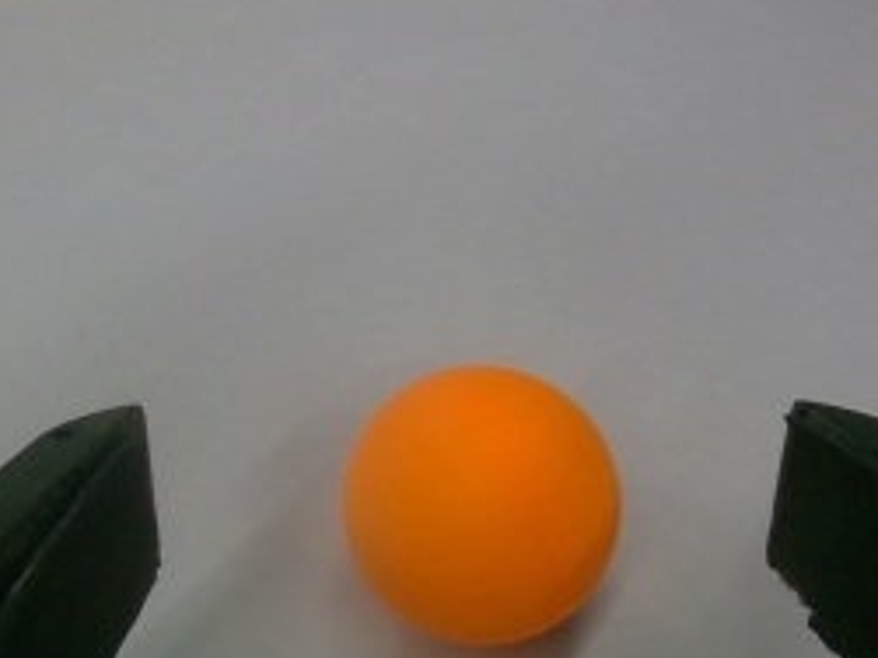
width of the orange ball	0.037 metres
